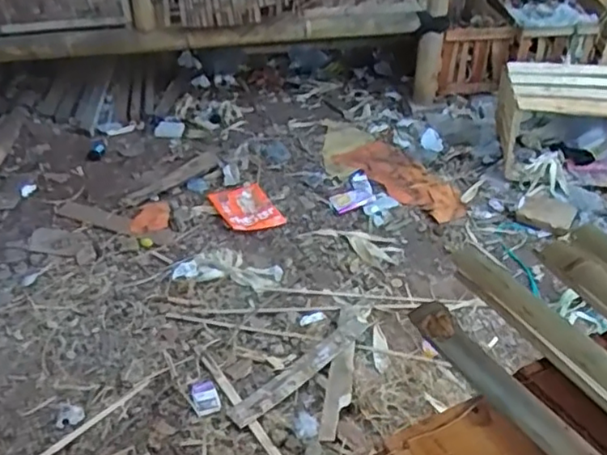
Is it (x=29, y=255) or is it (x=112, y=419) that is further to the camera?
(x=29, y=255)

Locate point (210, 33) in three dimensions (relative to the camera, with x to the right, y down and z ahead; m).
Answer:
(-0.405, -0.851, 2.749)

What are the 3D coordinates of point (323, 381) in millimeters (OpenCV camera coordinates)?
(57, 440, 1762)

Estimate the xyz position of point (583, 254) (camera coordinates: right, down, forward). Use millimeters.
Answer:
(250, 24, 544)

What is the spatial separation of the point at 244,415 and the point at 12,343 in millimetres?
787

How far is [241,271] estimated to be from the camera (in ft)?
7.106

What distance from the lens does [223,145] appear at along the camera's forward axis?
2.886m

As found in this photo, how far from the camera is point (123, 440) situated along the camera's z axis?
5.325 feet

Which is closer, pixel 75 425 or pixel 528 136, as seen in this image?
pixel 75 425

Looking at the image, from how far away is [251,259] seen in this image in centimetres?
224.9

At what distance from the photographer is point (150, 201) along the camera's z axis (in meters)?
2.549

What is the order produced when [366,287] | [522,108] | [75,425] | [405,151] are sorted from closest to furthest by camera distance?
[75,425]
[366,287]
[522,108]
[405,151]

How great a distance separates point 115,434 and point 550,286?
1.468 meters

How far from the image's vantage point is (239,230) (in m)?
2.367

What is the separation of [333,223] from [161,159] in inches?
34.78

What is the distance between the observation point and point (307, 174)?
107.41 inches

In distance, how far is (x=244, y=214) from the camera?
241.9 centimetres

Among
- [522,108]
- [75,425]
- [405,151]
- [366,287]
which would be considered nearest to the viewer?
[75,425]

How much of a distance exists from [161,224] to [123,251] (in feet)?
0.710

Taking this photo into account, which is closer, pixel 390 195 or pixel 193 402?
pixel 193 402

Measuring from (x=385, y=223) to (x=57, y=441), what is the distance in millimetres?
1378

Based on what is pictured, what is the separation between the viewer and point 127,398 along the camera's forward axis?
67.98 inches

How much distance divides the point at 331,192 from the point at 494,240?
2.288 ft
